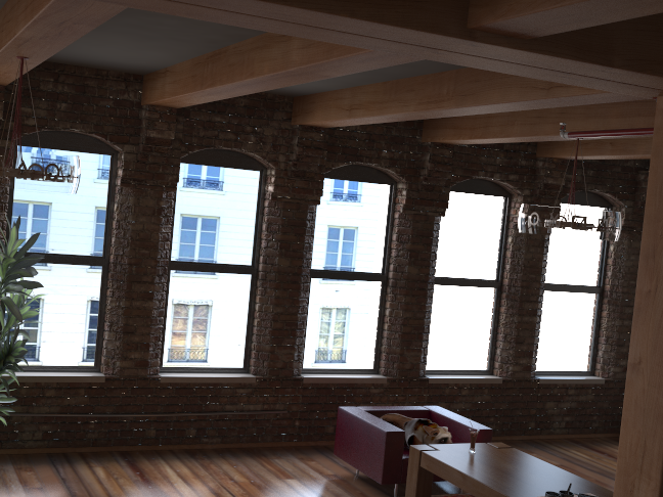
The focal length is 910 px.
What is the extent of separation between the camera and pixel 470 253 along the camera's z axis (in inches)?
392

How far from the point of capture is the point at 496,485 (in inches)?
252

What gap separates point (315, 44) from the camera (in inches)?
191

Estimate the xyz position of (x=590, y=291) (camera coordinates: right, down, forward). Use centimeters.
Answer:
(301, 51, 1074)

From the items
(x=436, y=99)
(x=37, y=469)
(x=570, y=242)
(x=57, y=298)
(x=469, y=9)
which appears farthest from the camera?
(x=570, y=242)

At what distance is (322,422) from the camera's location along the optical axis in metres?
9.08

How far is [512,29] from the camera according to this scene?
356 centimetres

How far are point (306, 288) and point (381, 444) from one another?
199cm

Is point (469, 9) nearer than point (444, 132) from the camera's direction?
Yes

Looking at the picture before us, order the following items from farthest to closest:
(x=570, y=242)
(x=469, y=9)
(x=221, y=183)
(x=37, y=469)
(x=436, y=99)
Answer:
1. (x=570, y=242)
2. (x=221, y=183)
3. (x=37, y=469)
4. (x=436, y=99)
5. (x=469, y=9)

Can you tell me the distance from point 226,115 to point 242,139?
0.90 feet

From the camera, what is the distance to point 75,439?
797 cm

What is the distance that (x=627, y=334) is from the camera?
427 inches

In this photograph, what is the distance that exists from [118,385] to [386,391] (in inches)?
111

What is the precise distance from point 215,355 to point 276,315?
2.31 ft

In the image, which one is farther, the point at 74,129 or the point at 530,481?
the point at 74,129

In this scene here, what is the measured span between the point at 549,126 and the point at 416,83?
1495 millimetres

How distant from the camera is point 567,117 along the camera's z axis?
7405mm

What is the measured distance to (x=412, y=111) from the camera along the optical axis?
6.71 metres

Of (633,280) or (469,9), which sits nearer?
(469,9)

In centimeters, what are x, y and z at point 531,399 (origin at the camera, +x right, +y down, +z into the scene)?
(223, 168, 1027)

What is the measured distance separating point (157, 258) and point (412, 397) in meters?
3.16

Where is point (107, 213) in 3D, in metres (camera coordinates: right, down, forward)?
(-2.03, -0.32, 8.11)
